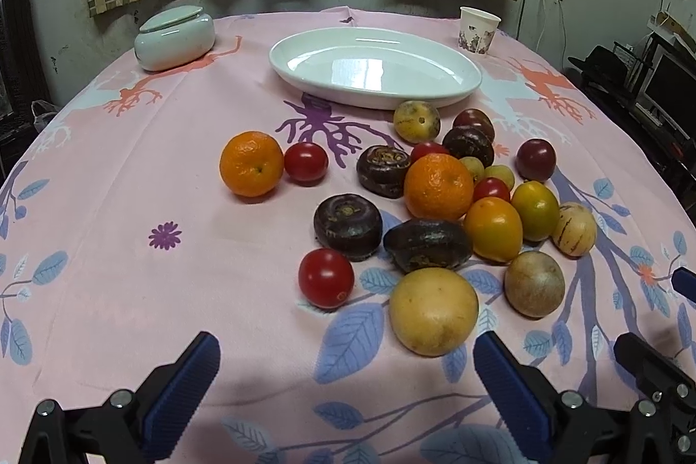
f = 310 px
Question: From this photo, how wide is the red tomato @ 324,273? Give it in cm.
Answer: 2.9 centimeters

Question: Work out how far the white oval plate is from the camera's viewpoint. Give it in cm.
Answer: 35.3 centimeters

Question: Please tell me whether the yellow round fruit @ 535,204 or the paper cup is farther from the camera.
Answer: The paper cup

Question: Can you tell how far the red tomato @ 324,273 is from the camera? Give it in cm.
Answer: 15.4 centimeters

